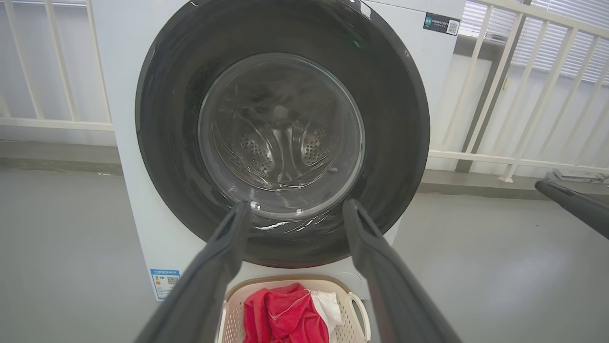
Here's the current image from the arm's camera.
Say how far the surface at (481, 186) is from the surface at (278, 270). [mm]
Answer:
1524
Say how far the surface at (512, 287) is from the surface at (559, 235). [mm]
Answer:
771
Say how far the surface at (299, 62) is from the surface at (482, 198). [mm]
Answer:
1672
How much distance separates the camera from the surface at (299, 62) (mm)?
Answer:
377
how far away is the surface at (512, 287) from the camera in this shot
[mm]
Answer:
840
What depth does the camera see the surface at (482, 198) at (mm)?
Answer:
1512
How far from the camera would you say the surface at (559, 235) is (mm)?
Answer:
1235
